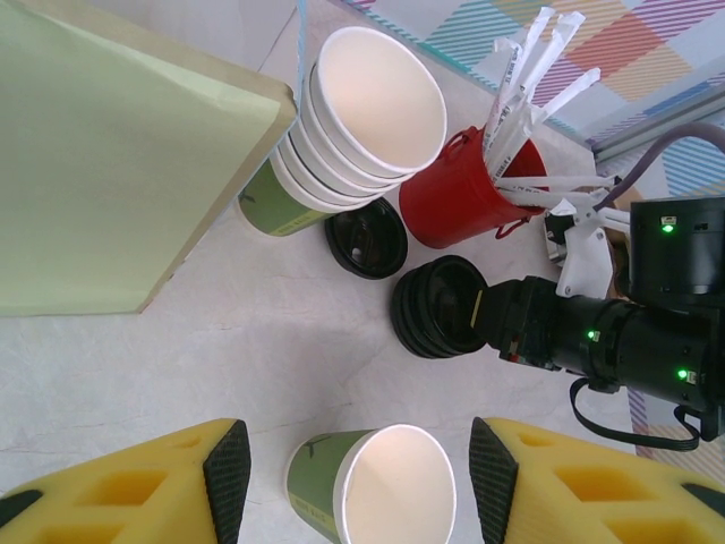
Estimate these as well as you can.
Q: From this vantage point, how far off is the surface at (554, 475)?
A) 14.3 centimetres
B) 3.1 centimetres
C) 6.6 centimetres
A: C)
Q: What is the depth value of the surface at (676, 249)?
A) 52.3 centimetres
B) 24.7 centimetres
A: B)
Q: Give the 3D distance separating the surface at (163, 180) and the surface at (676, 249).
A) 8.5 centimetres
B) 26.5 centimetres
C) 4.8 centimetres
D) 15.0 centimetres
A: B)
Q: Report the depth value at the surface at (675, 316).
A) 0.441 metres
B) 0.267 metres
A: B)
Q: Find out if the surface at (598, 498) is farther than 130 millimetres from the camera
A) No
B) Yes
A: A)
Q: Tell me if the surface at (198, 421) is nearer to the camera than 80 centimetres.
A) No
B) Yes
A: B)
